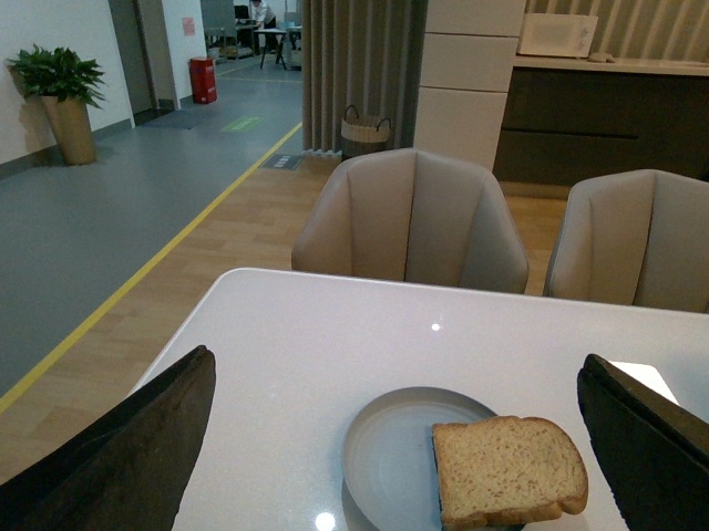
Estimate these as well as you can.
How far do the fingertips need to slide left or right to match up with the bread at (509, 470)? In meters, please. Round it. Positive means right. 0.14
The plate at (388, 454): how far in front of the fingers, along the direction the hand points? In meters, please. Round it. 0.24
Teleop check — nudging the hand 0.092 m forward, would it still be short of the bread at (509, 470)? Yes.
